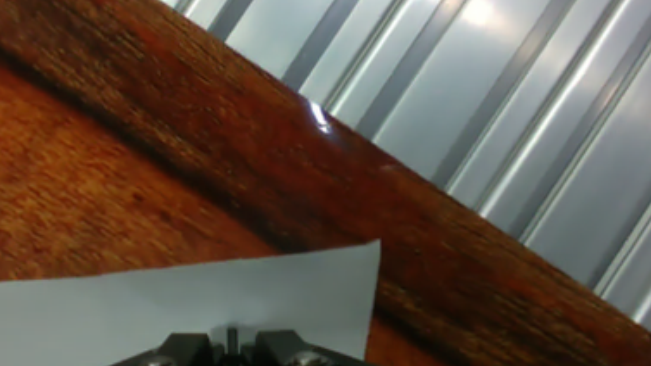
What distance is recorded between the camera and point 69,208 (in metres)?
0.337

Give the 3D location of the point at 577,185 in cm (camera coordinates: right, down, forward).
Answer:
(11.0, 0.1, 35.8)

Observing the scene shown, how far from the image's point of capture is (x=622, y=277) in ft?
1.184

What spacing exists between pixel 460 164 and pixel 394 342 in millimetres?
83

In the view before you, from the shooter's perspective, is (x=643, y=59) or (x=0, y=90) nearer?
(x=0, y=90)

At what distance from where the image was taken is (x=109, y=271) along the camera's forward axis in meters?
0.340

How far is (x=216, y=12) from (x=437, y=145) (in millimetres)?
115

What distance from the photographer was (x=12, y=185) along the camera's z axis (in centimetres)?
33.4

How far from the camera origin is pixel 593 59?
1.171 ft

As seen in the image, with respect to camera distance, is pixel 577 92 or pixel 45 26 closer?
pixel 45 26

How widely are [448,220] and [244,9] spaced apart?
0.426 feet

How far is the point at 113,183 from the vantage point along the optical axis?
1.111ft

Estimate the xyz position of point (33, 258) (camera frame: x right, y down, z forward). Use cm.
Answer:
(-12.8, 3.3, 33.7)

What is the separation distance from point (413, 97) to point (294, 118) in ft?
0.176

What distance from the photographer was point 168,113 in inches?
13.36

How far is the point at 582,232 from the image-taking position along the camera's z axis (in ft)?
1.177

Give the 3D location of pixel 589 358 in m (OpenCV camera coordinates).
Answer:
(0.113, 0.075, 0.360)

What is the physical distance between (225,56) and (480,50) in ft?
0.373

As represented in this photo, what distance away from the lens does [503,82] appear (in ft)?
1.160

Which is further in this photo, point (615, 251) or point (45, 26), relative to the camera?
point (615, 251)

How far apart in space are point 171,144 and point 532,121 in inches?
6.30
